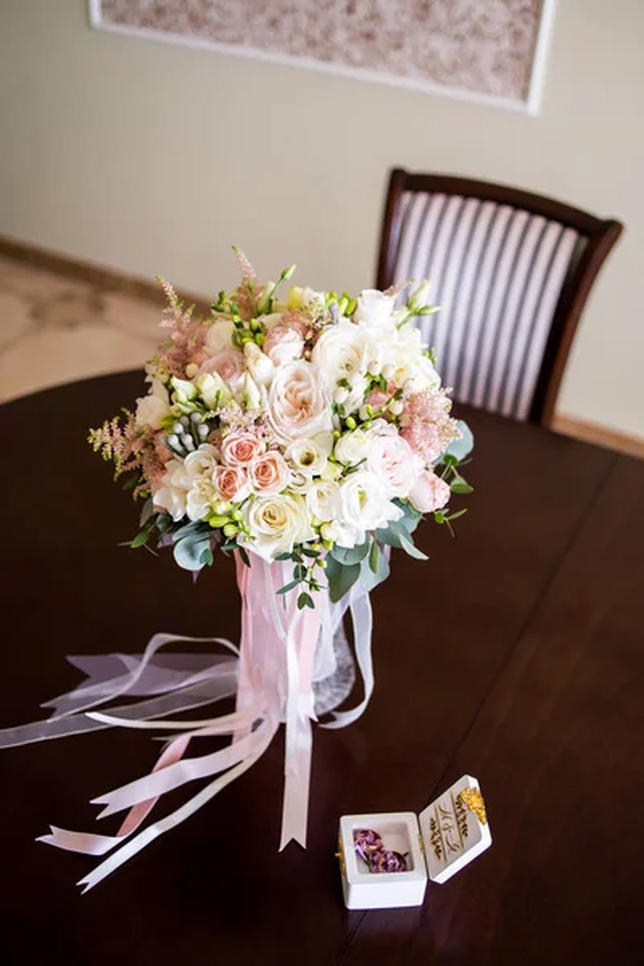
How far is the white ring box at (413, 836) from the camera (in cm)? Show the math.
Endpoints: (340, 875), (489, 824)
Physical size: about 17.2 cm
Size in the image = sqrt((489 - 340)^2 + (875 - 824)^2) = 157 px
Focal length: about 970 px
Distance from the camera = focal length * physical size / size in the image = 970 * 17.2 / 157 = 106.3 cm
